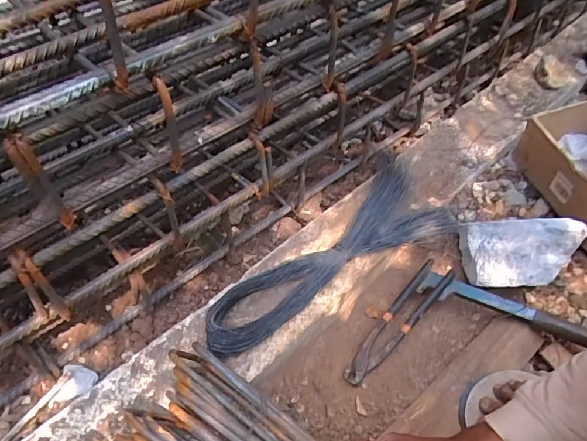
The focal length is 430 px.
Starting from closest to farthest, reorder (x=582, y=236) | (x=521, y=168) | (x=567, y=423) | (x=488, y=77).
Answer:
(x=567, y=423) < (x=582, y=236) < (x=521, y=168) < (x=488, y=77)

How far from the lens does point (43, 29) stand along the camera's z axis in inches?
15.52

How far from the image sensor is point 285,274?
0.59 meters

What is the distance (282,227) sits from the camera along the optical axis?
704 mm

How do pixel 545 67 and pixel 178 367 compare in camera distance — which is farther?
pixel 545 67

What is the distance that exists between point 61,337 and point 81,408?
0.338 feet

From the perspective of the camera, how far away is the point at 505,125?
859 mm

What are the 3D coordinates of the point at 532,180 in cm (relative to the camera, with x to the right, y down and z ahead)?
(43.3, -7.1, 78.8)

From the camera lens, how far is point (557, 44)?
3.531 feet

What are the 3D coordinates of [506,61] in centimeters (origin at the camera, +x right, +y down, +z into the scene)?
(49.3, -36.5, 101.8)

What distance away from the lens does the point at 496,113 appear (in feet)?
2.85

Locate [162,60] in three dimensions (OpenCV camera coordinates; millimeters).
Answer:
(-104, -127, 345)

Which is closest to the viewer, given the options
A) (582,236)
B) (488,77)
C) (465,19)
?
(582,236)

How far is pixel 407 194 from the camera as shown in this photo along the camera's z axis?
2.343ft

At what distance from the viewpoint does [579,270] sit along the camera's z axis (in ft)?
2.29

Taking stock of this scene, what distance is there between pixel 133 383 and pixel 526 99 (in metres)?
0.92

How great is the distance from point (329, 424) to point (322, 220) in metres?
0.29

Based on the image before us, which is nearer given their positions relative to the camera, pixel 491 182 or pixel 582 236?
pixel 582 236

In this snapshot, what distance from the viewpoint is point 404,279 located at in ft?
2.29

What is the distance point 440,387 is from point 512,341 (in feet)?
0.41

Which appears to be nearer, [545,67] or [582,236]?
[582,236]

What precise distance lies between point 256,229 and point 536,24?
0.93 meters

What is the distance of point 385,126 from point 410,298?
1.118ft
